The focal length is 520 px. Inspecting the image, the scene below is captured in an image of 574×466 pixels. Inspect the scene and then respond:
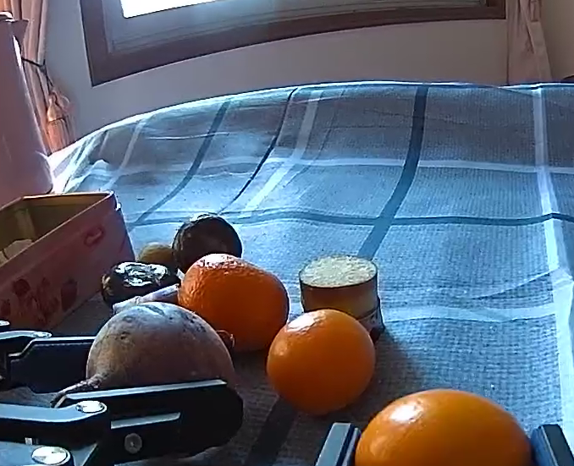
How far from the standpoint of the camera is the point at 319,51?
1646 millimetres

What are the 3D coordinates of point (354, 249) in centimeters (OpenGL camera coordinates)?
(3.9, -0.9, -30.0)

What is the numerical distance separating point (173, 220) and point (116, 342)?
0.851 feet

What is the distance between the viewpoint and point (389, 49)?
5.979 feet

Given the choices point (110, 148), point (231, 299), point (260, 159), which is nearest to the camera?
point (231, 299)

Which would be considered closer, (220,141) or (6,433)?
(6,433)

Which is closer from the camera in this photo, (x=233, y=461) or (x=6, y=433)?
(x=6, y=433)

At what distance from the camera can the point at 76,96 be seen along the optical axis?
47.99 inches

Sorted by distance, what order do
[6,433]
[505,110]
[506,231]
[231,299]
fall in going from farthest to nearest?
[505,110] > [506,231] > [231,299] > [6,433]

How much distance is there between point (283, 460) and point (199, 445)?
0.137 ft

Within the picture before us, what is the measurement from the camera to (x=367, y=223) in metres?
0.331

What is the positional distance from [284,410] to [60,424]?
0.100 meters

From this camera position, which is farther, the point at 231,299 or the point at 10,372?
the point at 231,299

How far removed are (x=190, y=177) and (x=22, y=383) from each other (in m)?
0.343

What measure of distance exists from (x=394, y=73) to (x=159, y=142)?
1.510m

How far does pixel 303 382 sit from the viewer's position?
0.171 meters

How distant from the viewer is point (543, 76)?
218.2cm

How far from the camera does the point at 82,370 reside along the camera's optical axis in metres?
0.173

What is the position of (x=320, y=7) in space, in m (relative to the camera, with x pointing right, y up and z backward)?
(0.071, 0.778, -1.681)

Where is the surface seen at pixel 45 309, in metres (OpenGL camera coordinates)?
(-0.147, -0.039, -0.285)

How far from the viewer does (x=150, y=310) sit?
0.159m

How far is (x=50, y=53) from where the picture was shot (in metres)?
1.142

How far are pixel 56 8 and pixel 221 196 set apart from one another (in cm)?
102.3
